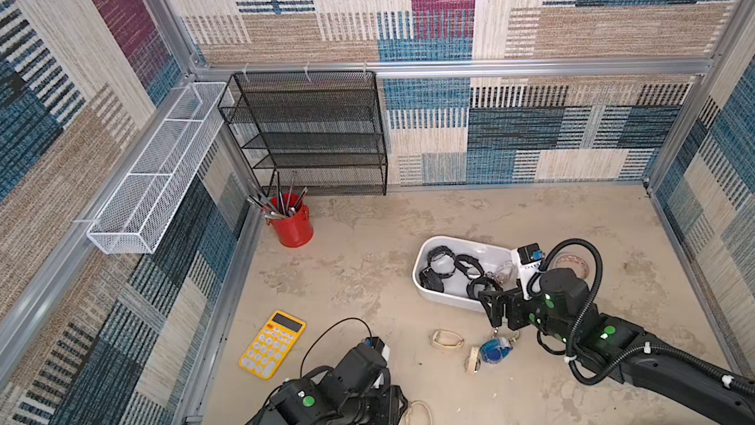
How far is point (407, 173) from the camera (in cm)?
123.5
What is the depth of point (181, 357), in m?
0.91
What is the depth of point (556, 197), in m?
1.21
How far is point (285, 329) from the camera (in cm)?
93.4
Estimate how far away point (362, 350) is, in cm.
64.4
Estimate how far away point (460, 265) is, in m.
1.03
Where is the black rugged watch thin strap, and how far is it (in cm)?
(441, 260), 106.8 cm
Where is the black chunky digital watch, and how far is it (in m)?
(429, 280), 0.962 m
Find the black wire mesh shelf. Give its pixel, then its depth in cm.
(314, 132), 112.1 cm
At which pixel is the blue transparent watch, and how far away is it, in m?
(493, 350), 0.854 m
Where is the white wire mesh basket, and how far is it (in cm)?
(197, 115), 91.6 cm
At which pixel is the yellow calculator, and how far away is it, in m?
(273, 346), 0.915 m
